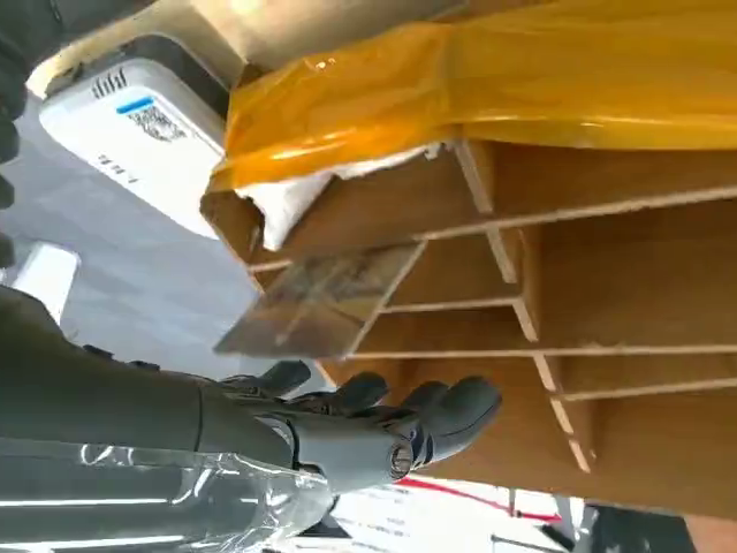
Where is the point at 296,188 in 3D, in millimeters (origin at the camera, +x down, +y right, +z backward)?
(-31, -25, -174)

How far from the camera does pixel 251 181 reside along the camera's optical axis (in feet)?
0.561

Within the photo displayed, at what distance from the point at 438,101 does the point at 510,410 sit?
0.160m

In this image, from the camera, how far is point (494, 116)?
0.402ft

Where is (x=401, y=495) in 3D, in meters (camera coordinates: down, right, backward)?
(2.190, 0.320, -4.958)

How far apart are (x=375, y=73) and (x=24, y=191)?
2440 millimetres

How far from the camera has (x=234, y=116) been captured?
0.191 meters

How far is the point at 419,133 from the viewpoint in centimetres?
13.3

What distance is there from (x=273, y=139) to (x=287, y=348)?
72 millimetres

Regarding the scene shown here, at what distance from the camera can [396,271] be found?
0.144m

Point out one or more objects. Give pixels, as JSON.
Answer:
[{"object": "white card reader", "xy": [145, 131]}]

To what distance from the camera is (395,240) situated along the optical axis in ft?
0.513

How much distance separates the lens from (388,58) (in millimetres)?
148

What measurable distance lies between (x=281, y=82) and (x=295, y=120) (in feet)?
0.080

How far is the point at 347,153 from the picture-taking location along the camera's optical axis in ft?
0.487
